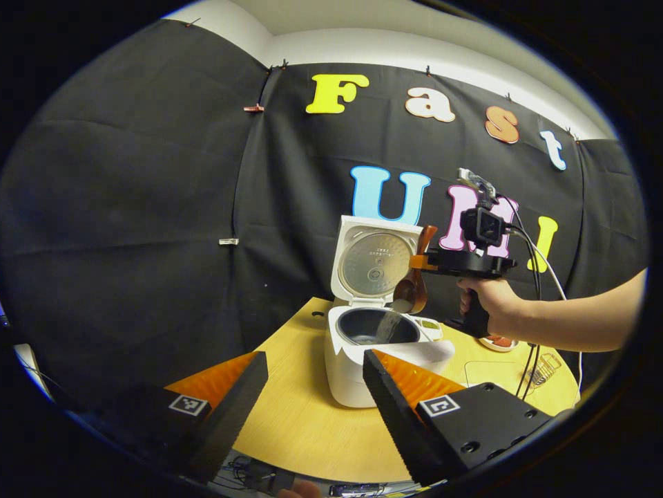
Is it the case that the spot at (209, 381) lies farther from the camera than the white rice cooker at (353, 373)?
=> No
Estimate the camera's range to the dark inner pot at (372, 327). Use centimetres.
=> About 57.5 centimetres
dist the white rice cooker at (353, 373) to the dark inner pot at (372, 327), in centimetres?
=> About 26.8 centimetres
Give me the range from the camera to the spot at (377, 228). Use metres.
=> About 0.515 metres
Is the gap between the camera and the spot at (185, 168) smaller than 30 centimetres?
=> No
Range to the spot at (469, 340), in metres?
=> About 0.649 metres
